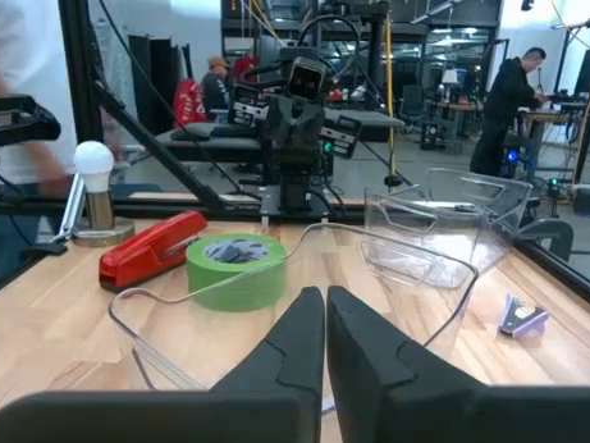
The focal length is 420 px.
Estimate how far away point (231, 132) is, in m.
1.377
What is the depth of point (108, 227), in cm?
67.0
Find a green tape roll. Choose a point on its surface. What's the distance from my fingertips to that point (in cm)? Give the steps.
Where the fingertips would meet: pixel (326, 304), depth ≈ 10.9 cm
Green tape roll: pixel (227, 255), depth ≈ 50.4 cm
Forward = object depth - fingertip depth = 50.4 - 10.9 = 39.5 cm
Right of the fingertips ≈ -8.2 cm
Down from the fingertips ≈ 0.8 cm
Straight-line distance = √(forward² + right² + down²) = √(39.5² + (-8.2)² + 0.8²) = 40.4 cm
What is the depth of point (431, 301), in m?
0.505
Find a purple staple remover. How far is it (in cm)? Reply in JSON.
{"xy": [513, 325], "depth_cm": 43.7}
